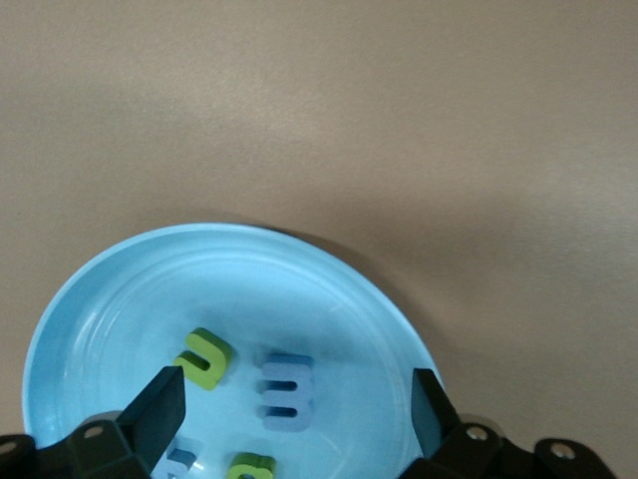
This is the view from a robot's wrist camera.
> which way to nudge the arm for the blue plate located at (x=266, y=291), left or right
left
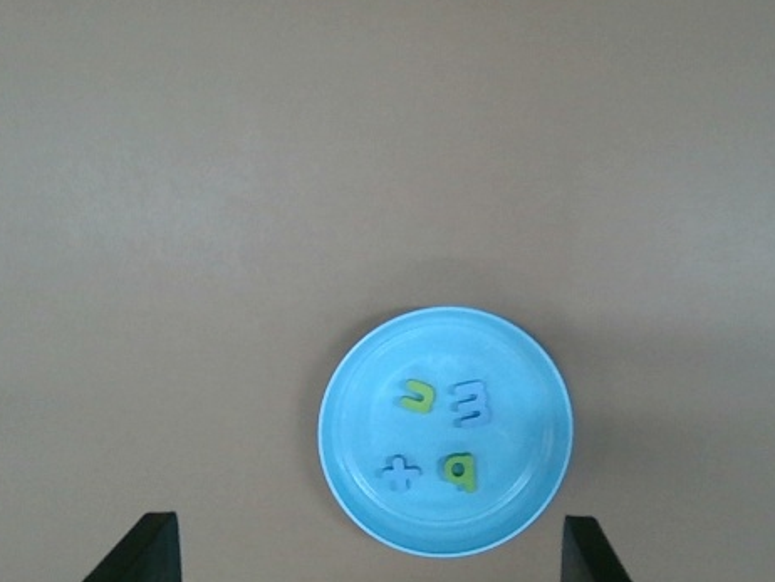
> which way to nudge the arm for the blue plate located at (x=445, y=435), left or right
right
